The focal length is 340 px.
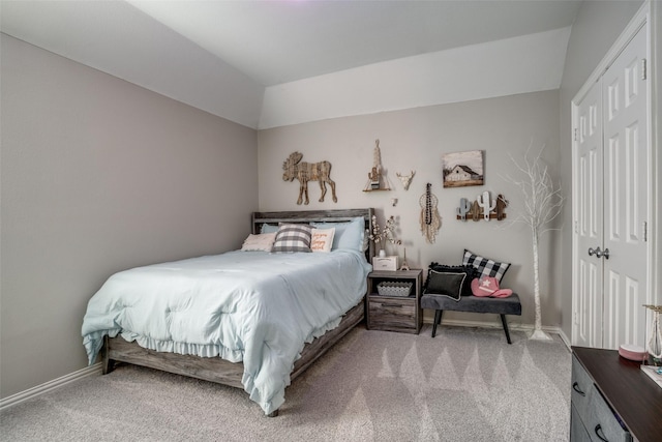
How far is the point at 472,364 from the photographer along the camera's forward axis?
263 cm

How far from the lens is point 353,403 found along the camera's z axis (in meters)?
2.11

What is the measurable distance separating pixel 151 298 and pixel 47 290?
0.76m

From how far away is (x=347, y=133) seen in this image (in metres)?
4.19

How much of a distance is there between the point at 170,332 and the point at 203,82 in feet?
7.98

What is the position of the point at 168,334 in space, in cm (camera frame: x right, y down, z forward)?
(-104, 73, 221)

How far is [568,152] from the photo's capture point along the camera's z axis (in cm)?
301

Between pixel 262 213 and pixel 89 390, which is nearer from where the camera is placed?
pixel 89 390

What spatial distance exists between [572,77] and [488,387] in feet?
8.49

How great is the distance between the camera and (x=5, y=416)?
2055 mm

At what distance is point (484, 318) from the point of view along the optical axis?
3578 mm

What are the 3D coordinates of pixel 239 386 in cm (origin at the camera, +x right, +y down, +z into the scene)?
(-56, 101, 210)

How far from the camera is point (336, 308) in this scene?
9.28 feet

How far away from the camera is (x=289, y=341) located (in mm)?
2041

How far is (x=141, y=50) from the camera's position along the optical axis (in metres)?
2.77

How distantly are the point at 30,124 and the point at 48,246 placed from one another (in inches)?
32.5

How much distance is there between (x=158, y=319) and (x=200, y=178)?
1841 millimetres

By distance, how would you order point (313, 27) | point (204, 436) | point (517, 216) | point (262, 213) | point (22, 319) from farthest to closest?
point (262, 213) > point (517, 216) > point (313, 27) > point (22, 319) > point (204, 436)

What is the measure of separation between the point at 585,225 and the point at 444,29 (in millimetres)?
1921

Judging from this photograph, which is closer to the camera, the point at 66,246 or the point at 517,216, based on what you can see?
the point at 66,246

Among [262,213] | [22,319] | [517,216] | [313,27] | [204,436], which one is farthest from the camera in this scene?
[262,213]

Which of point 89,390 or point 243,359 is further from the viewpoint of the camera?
point 89,390

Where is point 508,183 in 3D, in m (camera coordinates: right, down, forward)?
(1.80, -0.38, 3.50)
